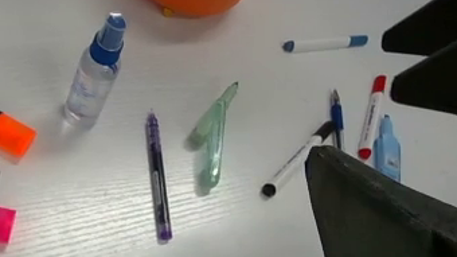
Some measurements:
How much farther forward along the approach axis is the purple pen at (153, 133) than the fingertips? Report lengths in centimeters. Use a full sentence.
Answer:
The axial distance from the jaws to the purple pen at (153, 133) is 18.9 centimeters.
